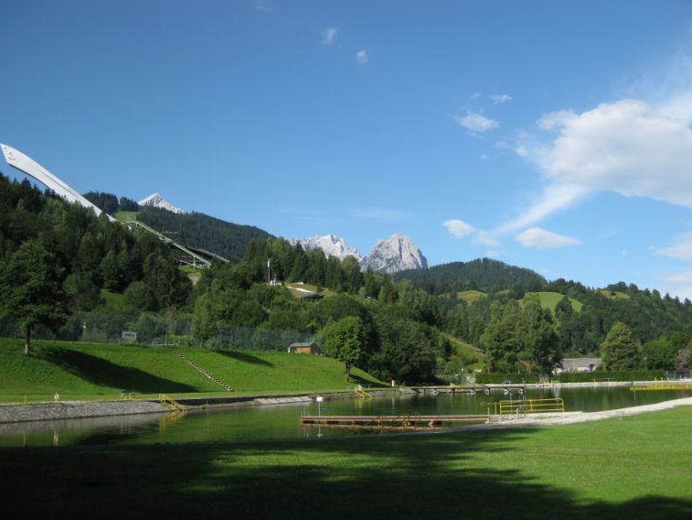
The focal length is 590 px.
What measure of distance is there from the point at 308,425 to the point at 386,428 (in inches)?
219

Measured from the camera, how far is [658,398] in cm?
6409

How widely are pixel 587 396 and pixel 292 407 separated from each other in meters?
37.9

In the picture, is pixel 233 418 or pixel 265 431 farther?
pixel 233 418

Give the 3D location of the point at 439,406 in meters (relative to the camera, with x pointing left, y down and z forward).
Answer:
(-9.82, 15.46, 62.47)

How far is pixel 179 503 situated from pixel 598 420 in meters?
27.3

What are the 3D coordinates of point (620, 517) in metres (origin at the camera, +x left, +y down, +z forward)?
(-4.86, 4.56, 10.55)

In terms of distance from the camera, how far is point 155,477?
1400 centimetres

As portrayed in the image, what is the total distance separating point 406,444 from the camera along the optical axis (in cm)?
2258

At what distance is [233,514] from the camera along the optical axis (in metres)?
10.8

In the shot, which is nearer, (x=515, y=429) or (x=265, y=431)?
(x=515, y=429)

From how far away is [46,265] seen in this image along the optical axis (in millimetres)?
58395

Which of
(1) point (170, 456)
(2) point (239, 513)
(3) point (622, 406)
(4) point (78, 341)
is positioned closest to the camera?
(2) point (239, 513)

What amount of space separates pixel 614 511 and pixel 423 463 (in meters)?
6.86

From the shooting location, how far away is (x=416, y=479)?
47.7ft

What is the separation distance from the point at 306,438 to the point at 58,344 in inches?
1749

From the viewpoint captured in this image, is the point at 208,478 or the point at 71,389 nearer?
the point at 208,478

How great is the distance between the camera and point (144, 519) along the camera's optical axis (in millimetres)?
10281

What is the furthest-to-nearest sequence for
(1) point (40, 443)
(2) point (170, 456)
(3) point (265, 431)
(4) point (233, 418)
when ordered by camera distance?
(4) point (233, 418) > (3) point (265, 431) > (1) point (40, 443) > (2) point (170, 456)

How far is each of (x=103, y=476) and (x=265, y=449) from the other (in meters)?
7.68

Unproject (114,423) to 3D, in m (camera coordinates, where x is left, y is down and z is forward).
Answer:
(15.43, 10.89, 39.34)

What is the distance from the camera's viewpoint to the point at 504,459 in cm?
1786

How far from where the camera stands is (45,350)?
58.1m
